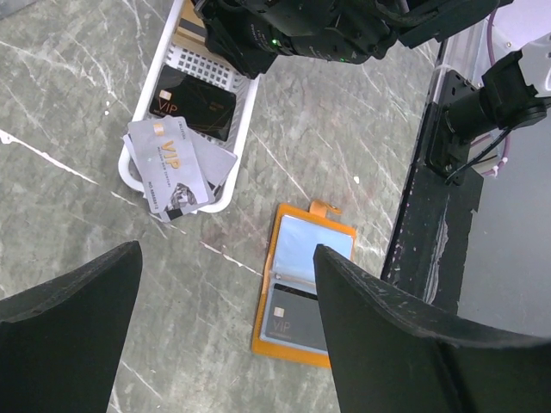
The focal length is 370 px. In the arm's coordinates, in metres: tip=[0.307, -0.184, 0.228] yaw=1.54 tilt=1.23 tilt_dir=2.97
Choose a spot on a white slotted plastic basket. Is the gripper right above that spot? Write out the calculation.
White slotted plastic basket: at (173, 56)
Where the gripper would land: (149, 295)
Gap right in the picture ≈ -0.001 m
Gap up in the picture ≈ 0.249 m
Picture right, in the arm's axes = (cos(yaw), sin(yaw)) = (cos(1.54), sin(1.54)) = (0.031, 1.000)
Picture up, in the arm's axes = (-sin(yaw), cos(yaw)) = (-1.000, 0.031)
Move = gap right × picture right + gap up × picture up = -0.001 × (0.031, 1.000) + 0.249 × (-1.000, 0.031) = (-0.249, 0.007) m
Goal = tip + move = (0.307, -0.184) + (-0.249, 0.007) = (0.058, -0.177) m
Length of the move = √((-0.249)² + 0.007²) = 0.249 m
Lined up (within 0.02 m)? 0.249 ≥ 0.02, so no
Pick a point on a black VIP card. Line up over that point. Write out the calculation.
Black VIP card: at (188, 98)
Where the gripper would land: (149, 295)
Gap right in the picture ≈ 0.019 m
Gap up in the picture ≈ 0.202 m
Picture right, in the arm's axes = (cos(yaw), sin(yaw)) = (cos(1.54), sin(1.54)) = (0.031, 1.000)
Picture up, in the arm's axes = (-sin(yaw), cos(yaw)) = (-1.000, 0.031)
Move = gap right × picture right + gap up × picture up = 0.019 × (0.031, 1.000) + 0.202 × (-1.000, 0.031) = (-0.201, 0.025) m
Goal = tip + move = (0.307, -0.184) + (-0.201, 0.025) = (0.106, -0.159) m
Length of the move = √((-0.201)² + 0.025²) = 0.203 m
Lined up before moving (within 0.02 m)? 0.203 ≥ 0.02, so no
